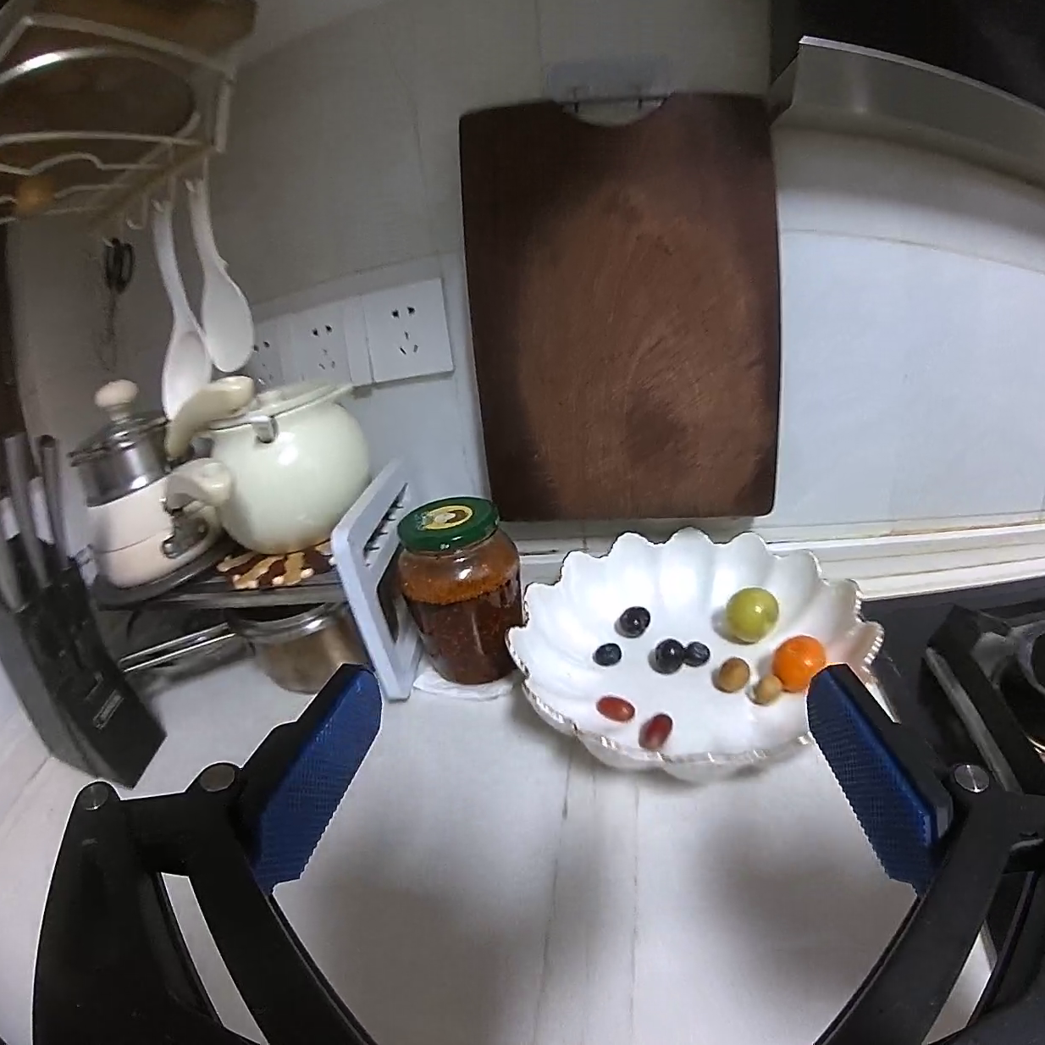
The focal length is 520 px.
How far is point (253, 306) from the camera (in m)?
0.438
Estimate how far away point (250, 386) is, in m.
0.326
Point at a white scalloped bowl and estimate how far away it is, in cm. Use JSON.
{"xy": [686, 577], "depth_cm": 50.5}
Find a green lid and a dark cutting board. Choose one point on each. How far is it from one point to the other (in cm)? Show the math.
Green lid: pixel (451, 522), depth ≈ 39.4 cm
Dark cutting board: pixel (621, 251), depth ≈ 38.8 cm
Offset in the image plane ≈ 25.9 cm
Depth offset = 39.4 - 38.8 = 0.6 cm
Distance = √(offset in the image plane² + depth offset²) = √(25.9² + 0.6²) = 25.9 cm
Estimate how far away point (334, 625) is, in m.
0.399
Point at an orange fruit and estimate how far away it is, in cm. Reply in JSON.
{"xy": [799, 656], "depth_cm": 36.8}
